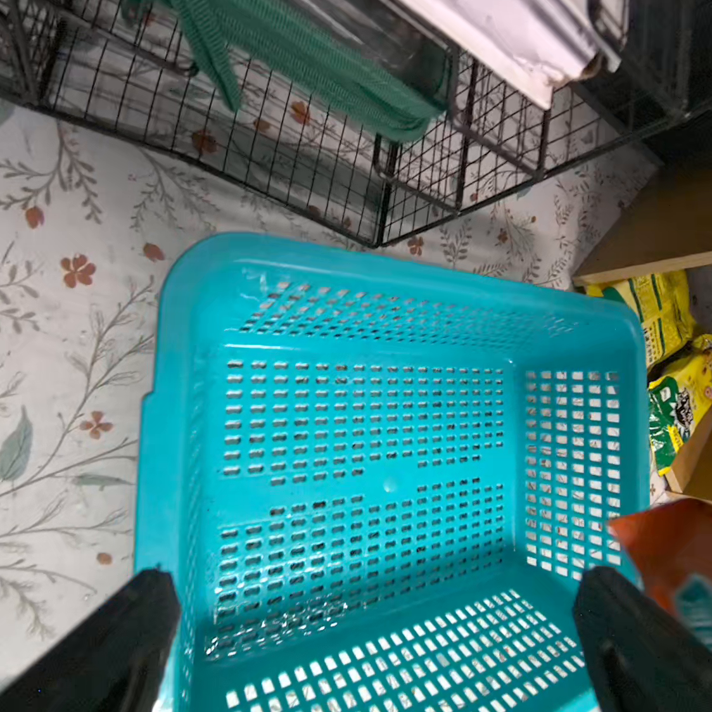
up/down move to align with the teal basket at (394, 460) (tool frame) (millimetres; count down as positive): 139
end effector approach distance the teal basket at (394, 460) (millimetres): 199
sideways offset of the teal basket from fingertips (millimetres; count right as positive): 20
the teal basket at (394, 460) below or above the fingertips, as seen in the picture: above
